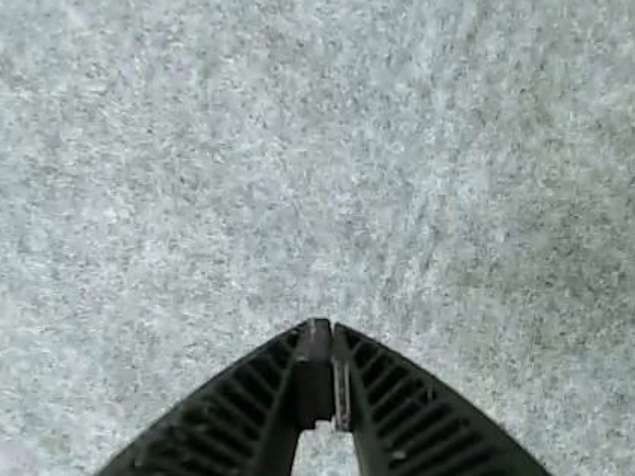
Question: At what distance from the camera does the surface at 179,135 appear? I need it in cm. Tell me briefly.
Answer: The depth is 19.1cm.

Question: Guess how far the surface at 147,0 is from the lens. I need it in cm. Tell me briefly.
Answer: It's 18.8cm away.

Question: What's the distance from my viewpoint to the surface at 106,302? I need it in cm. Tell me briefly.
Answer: I'd estimate 20.2cm.

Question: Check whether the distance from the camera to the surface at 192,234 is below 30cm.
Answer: Yes.

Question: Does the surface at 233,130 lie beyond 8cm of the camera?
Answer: Yes.

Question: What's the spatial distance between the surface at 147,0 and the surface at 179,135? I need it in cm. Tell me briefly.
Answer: Approximately 3.7cm.

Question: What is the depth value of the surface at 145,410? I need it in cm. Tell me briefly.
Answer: Close to 20.4cm.

